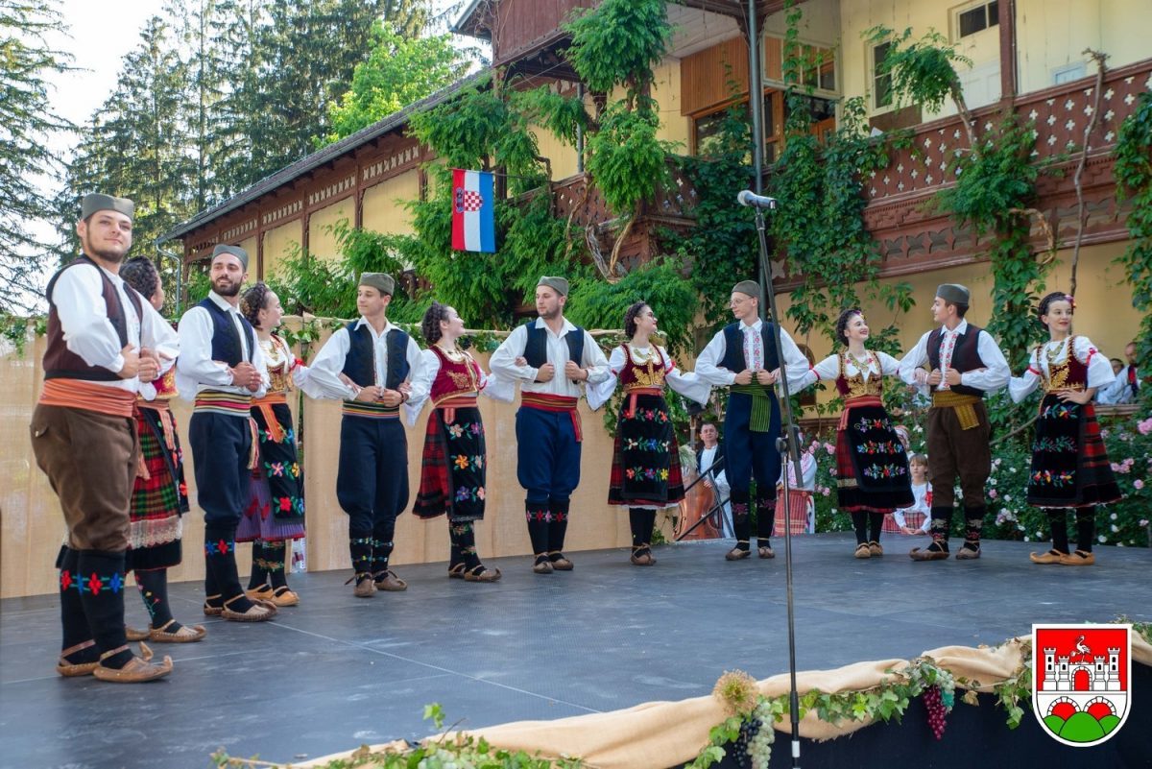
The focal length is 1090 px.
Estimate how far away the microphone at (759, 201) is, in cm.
314.2
